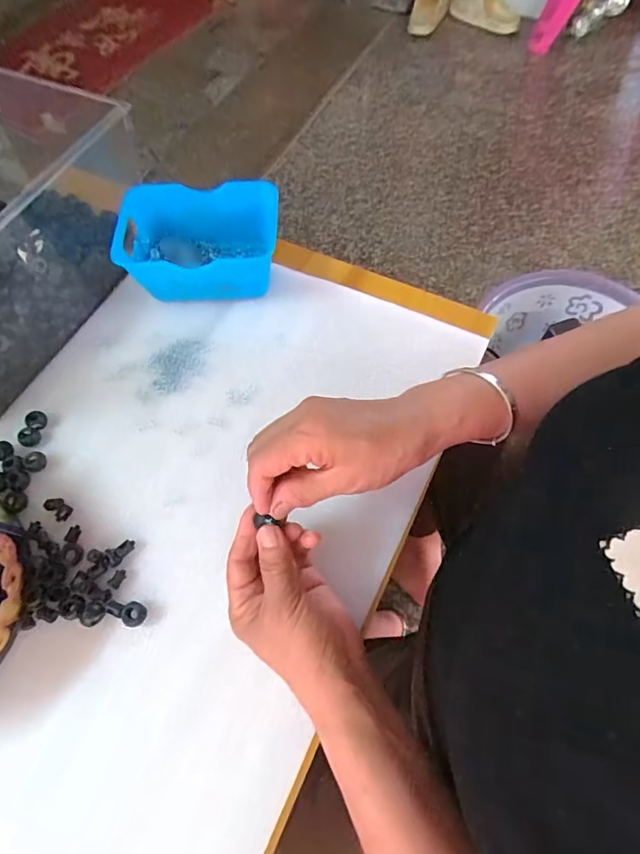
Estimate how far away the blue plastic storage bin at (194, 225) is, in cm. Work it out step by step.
Endpoints: (111, 243), (276, 243)
Real size ≈ 16.5 cm
Size in pixels = 276 - 111 = 165 px
Focal length ≈ 470 px
Distance from the camera = focal length * real size / size in pixels = 470 * 16.5 / 165 = 47.0 cm
